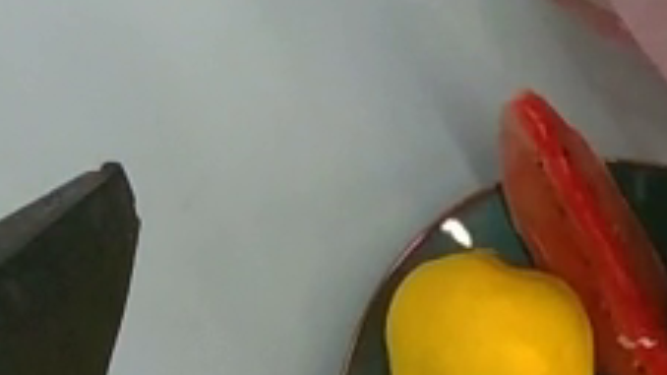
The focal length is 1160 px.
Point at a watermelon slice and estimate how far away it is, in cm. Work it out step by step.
Location: (609, 267)
Edge pixels: (584, 306), (659, 264)
Apparent size = sqrt((659 - 584)**2 + (306 - 264)**2) = 86 px
True size ~ 3.1 cm
Depth = focal length * true size / apparent size = 1160 * 3.1 / 86 = 41.8 cm
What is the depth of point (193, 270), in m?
0.479
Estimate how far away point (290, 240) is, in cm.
48.5
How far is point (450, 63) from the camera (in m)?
0.522
